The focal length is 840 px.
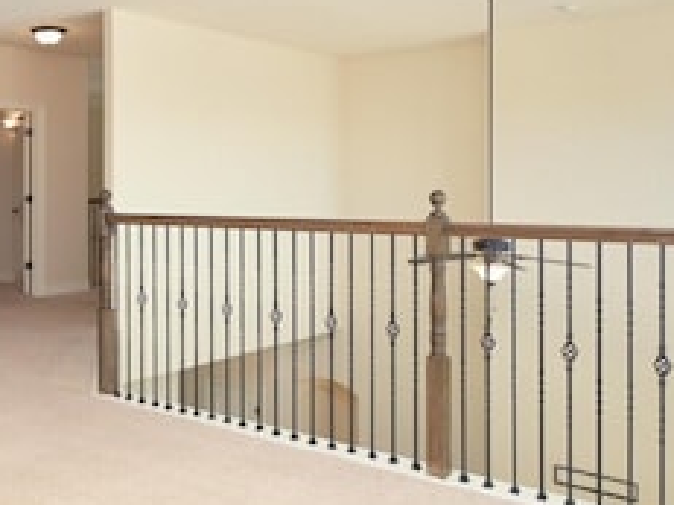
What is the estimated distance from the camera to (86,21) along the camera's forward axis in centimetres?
694

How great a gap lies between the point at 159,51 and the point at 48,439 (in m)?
4.00

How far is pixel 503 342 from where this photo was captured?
8.63 meters

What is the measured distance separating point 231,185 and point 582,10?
3.32m

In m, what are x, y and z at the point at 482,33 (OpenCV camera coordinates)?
(1.31, -2.12, 8.42)

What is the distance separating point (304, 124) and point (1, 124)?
394 cm

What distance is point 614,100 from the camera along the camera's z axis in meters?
7.90

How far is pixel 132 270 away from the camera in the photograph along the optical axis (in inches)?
288

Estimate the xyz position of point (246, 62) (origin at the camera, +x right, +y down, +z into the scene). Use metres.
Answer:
(-0.92, -1.87, 8.16)

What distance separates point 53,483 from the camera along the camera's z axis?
11.3 feet

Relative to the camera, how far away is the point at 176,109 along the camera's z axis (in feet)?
23.6

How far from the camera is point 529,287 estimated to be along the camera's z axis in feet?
27.6

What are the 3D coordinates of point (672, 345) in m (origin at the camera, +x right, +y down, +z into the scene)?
(2.68, 0.74, 7.98)

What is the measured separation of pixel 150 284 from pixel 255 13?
2489mm

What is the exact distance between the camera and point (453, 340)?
8.99 m

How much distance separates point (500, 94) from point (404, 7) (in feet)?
5.82

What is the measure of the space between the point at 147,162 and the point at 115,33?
1.10 metres

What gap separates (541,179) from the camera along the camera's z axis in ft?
27.2
